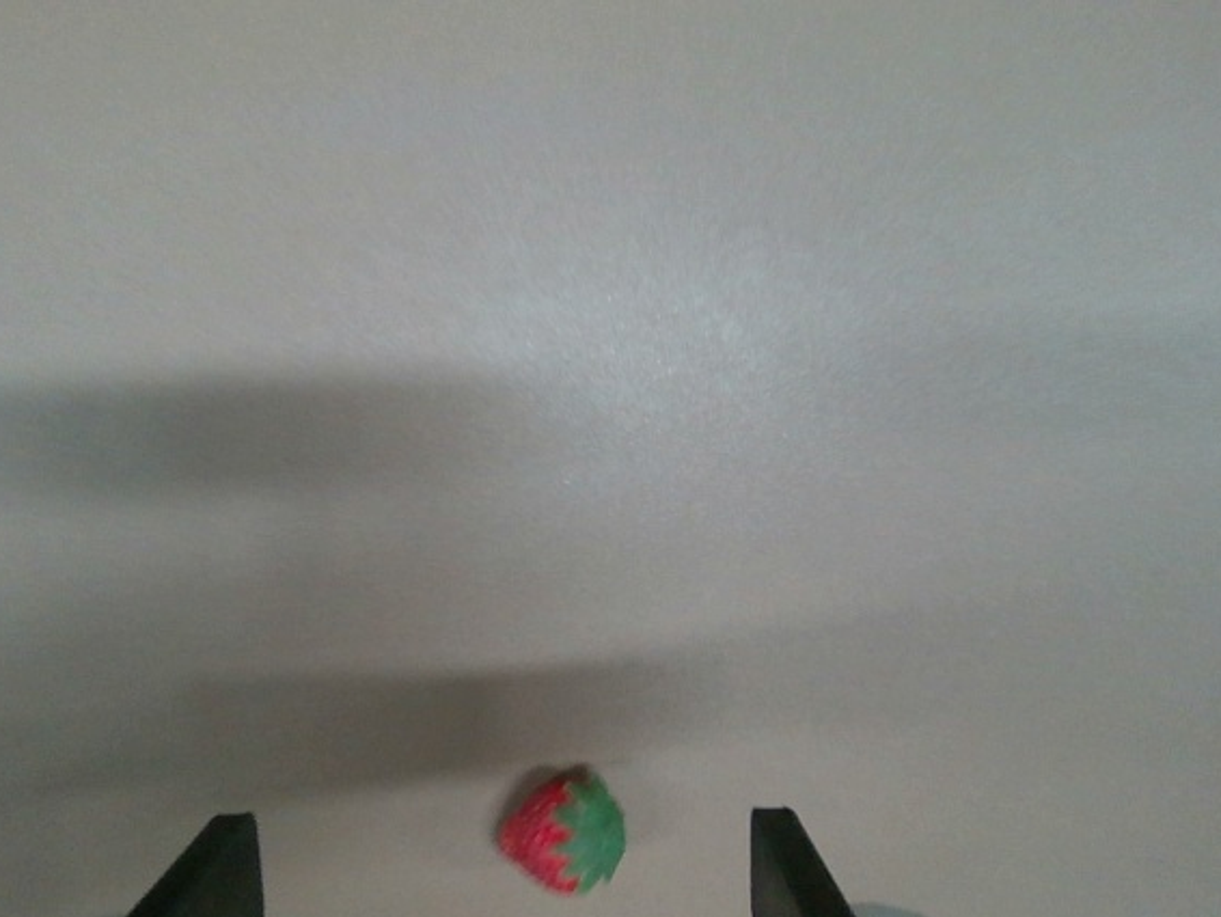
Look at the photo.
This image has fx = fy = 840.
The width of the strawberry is 3.0 centimetres.
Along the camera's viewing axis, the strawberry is 21.9 centimetres out.
